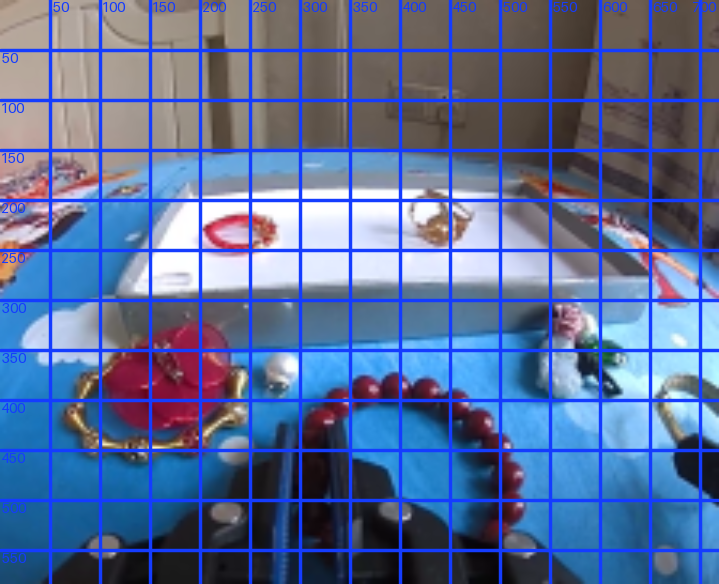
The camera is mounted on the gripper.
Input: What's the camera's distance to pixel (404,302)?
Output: 16.8 cm
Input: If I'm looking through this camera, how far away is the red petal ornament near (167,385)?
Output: 12.3 cm
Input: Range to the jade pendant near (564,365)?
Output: 15.7 cm
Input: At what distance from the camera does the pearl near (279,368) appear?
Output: 14.7 cm
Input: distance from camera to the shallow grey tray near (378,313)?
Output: 16.9 cm
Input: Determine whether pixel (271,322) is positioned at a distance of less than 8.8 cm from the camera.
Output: No
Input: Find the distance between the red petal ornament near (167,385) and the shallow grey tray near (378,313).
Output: 9.0 cm
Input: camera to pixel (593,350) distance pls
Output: 17.3 cm
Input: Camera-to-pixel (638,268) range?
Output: 21.5 cm
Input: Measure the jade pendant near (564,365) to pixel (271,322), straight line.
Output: 12.7 cm
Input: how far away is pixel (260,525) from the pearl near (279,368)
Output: 8.0 cm
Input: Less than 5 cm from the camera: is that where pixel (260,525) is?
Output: No
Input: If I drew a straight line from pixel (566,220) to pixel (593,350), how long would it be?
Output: 15.2 cm
